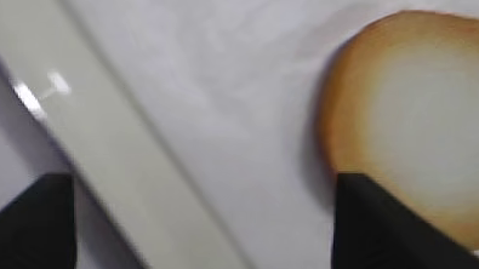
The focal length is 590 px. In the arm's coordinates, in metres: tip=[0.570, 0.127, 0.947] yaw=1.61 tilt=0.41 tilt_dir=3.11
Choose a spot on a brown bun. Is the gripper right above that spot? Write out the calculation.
Brown bun: pixel (443, 106)
Where the gripper would land: (194, 159)
Error right in the picture ≈ 0.096 m
Error up in the picture ≈ 0.021 m
Picture right, in the arm's axes = (cos(yaw), sin(yaw)) = (cos(1.61), sin(1.61)) = (-0.039, 0.999)
Picture up, in the arm's axes = (-sin(yaw), cos(yaw)) = (-0.999, -0.039)
Move = error right × picture right + error up × picture up = 0.096 × (-0.039, 0.999) + 0.021 × (-0.999, -0.039) = (-0.025, 0.095) m
Goal = tip + move = (0.570, 0.127) + (-0.025, 0.095) = (0.545, 0.222) m
Distance to move = √((-0.025)² + 0.095²) = 0.098 m
Lined up (within 0.02 m)? 0.098 ≥ 0.02, so no
